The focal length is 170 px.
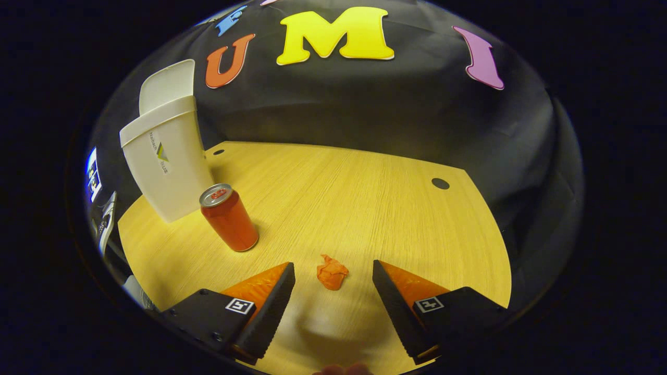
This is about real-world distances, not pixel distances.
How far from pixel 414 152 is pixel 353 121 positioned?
22.7 centimetres

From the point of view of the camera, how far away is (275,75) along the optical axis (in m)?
0.387

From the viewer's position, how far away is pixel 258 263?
8.28 inches

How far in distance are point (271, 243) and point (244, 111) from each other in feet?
1.893

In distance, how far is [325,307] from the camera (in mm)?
162

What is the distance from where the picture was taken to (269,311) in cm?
6.7

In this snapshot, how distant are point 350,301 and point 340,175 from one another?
319 millimetres

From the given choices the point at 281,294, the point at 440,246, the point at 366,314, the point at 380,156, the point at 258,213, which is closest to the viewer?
the point at 281,294

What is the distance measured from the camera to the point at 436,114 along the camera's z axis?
0.354m

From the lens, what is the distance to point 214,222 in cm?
17.3

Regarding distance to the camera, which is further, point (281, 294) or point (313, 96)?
point (313, 96)

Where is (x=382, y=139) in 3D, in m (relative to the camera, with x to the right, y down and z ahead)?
(0.151, -0.186, 0.484)

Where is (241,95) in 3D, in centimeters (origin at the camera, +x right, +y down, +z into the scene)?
(-34.8, -41.3, 45.4)

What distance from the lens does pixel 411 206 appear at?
0.323m

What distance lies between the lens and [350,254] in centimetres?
23.3

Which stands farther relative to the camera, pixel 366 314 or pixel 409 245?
pixel 409 245

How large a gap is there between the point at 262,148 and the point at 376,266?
600mm

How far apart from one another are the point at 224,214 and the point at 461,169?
26.16 inches

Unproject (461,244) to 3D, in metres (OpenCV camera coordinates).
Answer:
(0.239, 0.111, 0.231)

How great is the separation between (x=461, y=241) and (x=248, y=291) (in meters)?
0.338

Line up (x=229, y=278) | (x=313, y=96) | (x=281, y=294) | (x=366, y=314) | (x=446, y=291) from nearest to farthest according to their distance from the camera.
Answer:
(x=446, y=291)
(x=281, y=294)
(x=366, y=314)
(x=229, y=278)
(x=313, y=96)

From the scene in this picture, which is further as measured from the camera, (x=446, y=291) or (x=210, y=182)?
(x=210, y=182)

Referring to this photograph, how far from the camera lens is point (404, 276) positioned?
0.107 m
